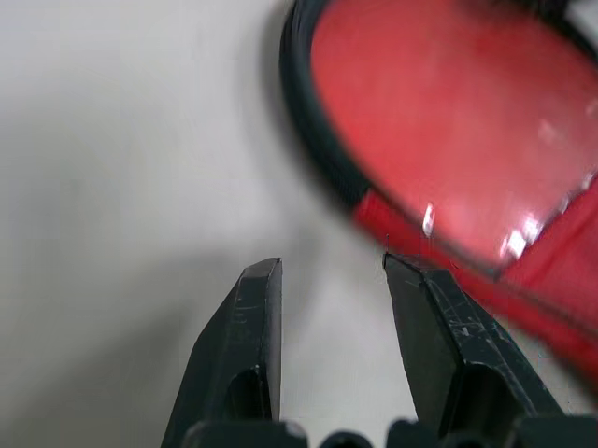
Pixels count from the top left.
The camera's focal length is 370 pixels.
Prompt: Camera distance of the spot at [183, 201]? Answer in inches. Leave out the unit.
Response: 5.1

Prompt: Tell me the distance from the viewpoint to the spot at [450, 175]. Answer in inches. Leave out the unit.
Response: 5.8

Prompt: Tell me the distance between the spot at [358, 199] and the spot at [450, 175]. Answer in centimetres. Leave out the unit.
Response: 4.4

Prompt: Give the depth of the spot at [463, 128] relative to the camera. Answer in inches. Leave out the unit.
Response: 6.3

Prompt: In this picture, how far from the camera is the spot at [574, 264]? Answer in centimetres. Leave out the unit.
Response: 14.6

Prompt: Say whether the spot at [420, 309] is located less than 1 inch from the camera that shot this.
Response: No

